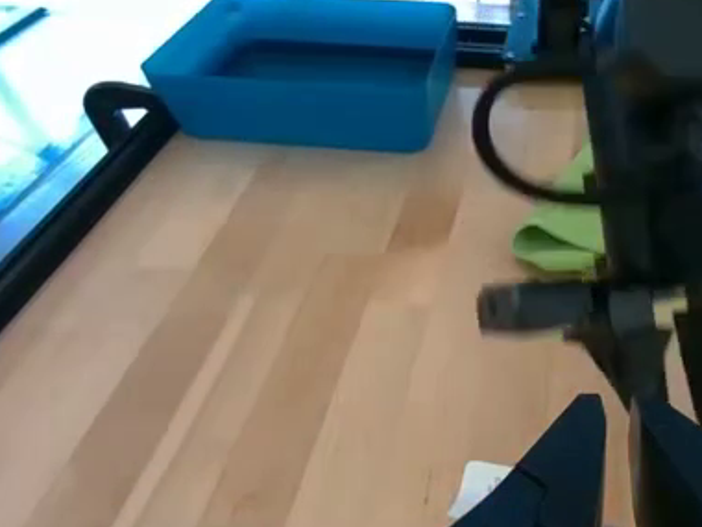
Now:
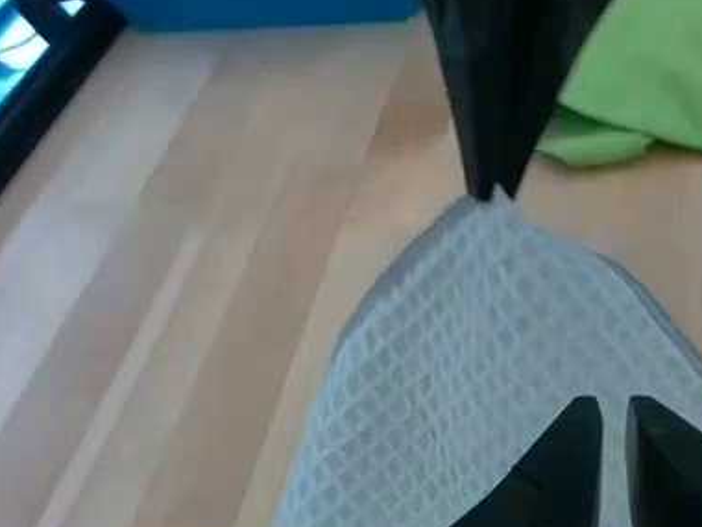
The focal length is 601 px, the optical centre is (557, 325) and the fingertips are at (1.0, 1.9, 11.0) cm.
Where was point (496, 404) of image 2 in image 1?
[492, 434]
